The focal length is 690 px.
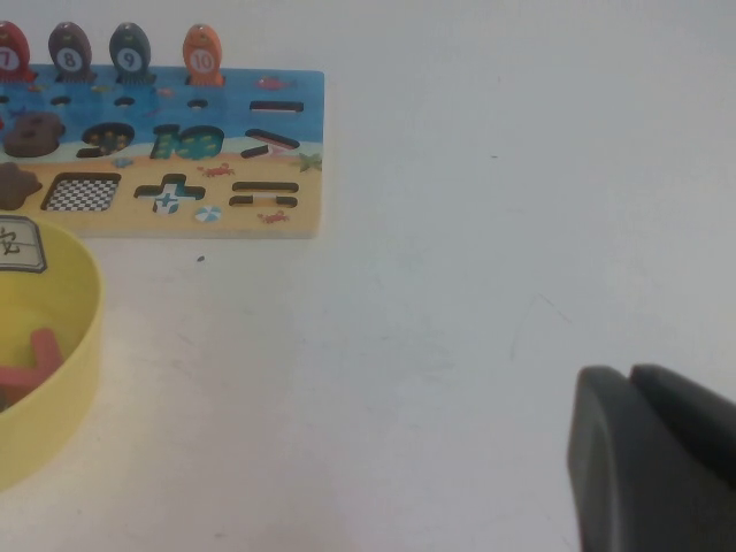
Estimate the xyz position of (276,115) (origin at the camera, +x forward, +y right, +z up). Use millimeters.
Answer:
(439, -52, 107)

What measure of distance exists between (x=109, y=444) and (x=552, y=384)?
0.17 meters

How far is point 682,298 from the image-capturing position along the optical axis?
0.33 meters

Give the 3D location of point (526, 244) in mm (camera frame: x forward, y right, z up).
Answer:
(355, 85, 20)

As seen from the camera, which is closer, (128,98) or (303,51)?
(128,98)

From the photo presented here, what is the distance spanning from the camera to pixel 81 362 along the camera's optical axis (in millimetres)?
240

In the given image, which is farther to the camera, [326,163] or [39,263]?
[326,163]

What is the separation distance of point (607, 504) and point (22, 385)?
231 millimetres

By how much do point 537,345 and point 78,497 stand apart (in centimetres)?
19.0

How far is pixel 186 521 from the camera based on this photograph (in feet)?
0.77

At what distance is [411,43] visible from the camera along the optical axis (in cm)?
54.0

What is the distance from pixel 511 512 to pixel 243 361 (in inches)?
4.76

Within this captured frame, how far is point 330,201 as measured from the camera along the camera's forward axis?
0.38 metres

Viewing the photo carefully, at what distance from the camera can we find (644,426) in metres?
0.09

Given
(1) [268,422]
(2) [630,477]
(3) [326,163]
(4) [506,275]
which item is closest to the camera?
(2) [630,477]

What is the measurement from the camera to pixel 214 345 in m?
0.30

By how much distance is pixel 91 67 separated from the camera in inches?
18.75

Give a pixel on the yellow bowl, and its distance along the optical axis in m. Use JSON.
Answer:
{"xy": [52, 381], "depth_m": 0.226}
